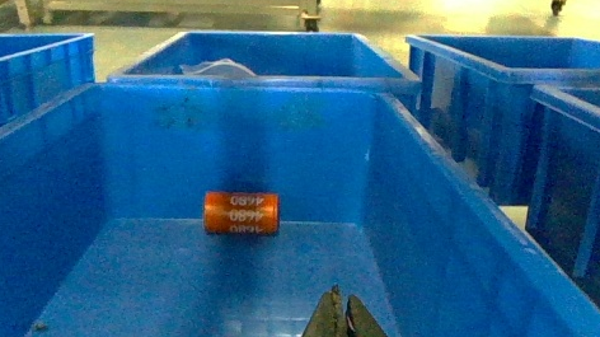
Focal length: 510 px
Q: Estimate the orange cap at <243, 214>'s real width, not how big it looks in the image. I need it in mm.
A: 44 mm.
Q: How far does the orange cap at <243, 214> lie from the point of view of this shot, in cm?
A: 54.4 cm.
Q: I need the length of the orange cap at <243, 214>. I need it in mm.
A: 80 mm.
